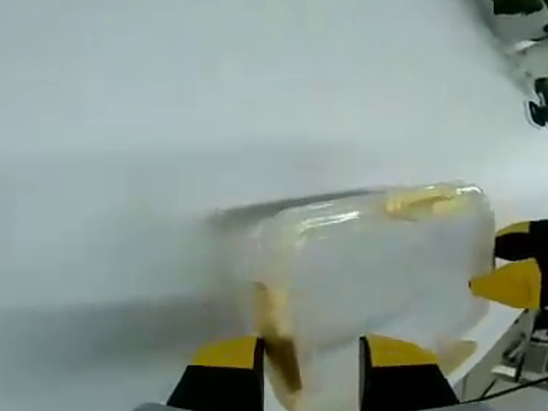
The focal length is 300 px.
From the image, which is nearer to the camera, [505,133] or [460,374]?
[460,374]

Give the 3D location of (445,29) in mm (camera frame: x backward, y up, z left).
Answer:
(-290, 227, -209)

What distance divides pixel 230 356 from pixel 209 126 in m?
0.12

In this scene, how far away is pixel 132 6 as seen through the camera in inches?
5.74

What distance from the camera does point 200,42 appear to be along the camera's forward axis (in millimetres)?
167

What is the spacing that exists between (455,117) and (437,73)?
0.06m

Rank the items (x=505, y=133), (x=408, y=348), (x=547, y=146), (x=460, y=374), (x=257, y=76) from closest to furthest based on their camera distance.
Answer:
(x=408, y=348) → (x=257, y=76) → (x=460, y=374) → (x=505, y=133) → (x=547, y=146)

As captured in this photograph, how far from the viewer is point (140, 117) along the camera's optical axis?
153 mm

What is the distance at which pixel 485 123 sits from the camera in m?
0.32

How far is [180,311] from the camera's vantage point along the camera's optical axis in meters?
0.16

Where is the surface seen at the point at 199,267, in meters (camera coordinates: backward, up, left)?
(-0.166, -0.035, 0.043)

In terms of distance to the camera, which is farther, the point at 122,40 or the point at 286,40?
the point at 286,40

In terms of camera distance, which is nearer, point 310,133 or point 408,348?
point 408,348

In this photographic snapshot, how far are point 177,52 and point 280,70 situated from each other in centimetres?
7.1

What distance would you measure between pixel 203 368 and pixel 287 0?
0.24 metres

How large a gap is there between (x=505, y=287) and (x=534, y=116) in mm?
555

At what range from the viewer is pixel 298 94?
0.645ft

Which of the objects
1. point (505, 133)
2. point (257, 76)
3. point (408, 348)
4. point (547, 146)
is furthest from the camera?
point (547, 146)

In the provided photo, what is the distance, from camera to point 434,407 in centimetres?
5.9

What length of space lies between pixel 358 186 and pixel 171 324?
0.520 ft

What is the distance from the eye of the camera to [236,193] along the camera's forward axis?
0.18m

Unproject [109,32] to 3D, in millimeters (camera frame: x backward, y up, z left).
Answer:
(-141, 101, 105)

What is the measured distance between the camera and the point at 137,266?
15.1 centimetres
